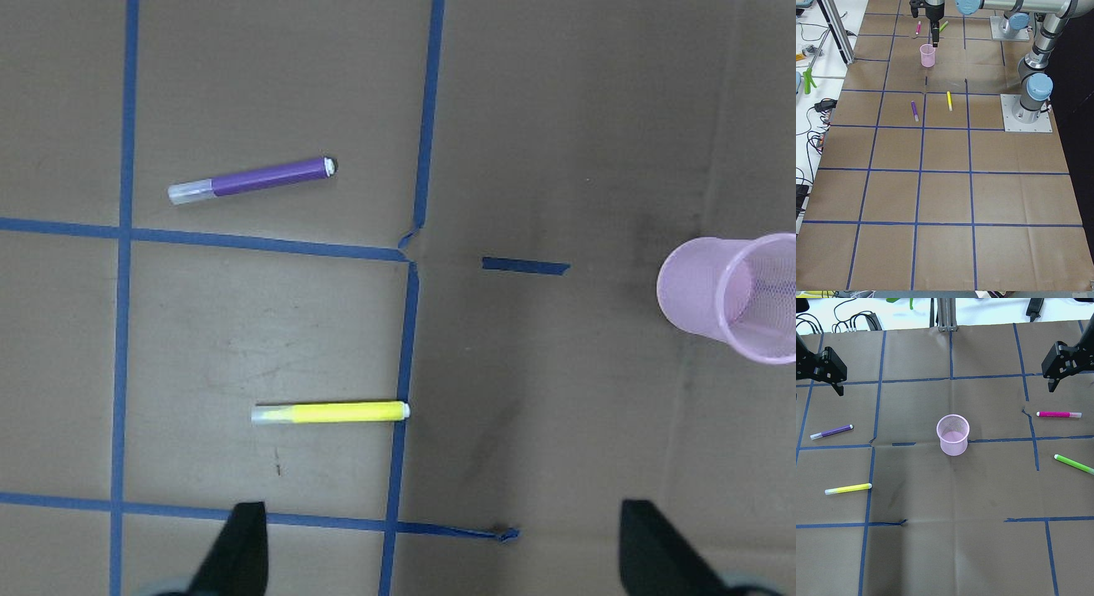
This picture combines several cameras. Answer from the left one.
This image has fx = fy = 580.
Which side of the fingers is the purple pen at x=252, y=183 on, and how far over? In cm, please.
13.2 centimetres to the left, more or less.

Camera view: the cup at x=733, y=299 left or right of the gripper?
Right, that's it.

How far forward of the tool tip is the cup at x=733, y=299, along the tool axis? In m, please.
Approximately 0.318 metres.

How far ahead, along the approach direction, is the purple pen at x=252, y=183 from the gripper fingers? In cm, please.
31.5 centimetres along the approach axis.

